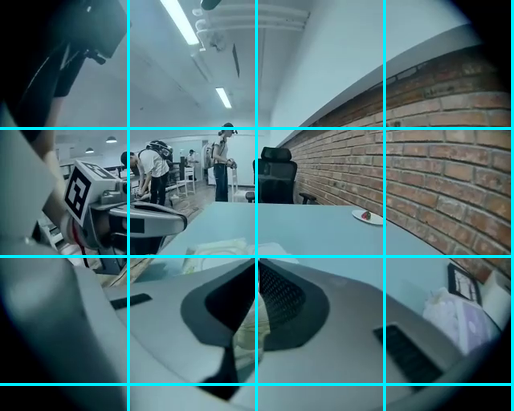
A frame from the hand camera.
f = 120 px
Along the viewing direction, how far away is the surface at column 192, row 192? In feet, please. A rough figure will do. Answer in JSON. {"estimate_ft": 12}
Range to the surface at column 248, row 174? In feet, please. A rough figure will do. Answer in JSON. {"estimate_ft": 15}
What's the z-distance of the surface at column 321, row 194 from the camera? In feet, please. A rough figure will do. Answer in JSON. {"estimate_ft": 3}
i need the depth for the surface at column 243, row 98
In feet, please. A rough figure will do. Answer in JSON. {"estimate_ft": 10}
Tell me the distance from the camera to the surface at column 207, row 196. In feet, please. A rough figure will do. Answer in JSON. {"estimate_ft": 11}
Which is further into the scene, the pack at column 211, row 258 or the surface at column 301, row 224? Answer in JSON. {"estimate": "surface at column 301, row 224"}
